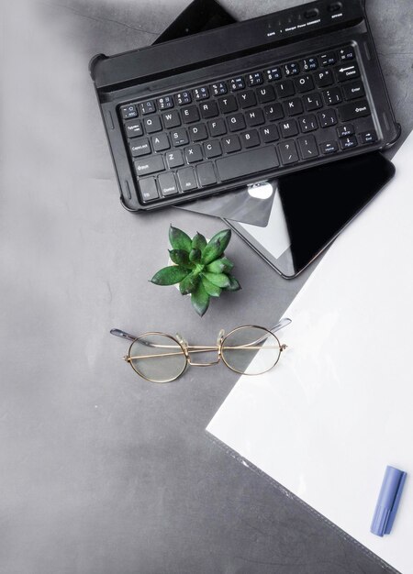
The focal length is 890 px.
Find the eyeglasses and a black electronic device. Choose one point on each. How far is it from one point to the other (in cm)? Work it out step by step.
Eyeglasses: pixel (182, 355), depth ~ 75.2 cm
Black electronic device: pixel (315, 209), depth ~ 74.2 cm
Difference across the image ~ 16.5 cm
Depth difference = 75.2 - 74.2 = 1.0 cm
Straight-line distance = sqrt(difference across the image**2 + depth difference**2) = sqrt(16.5**2 + 1.0**2) = 16.5 cm
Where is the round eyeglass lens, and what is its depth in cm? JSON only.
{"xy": [251, 350], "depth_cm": 75.3}
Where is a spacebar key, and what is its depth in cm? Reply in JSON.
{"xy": [247, 163], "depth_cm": 73.5}
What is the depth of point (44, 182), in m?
0.770
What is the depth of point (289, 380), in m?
0.750
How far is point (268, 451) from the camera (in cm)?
74.9
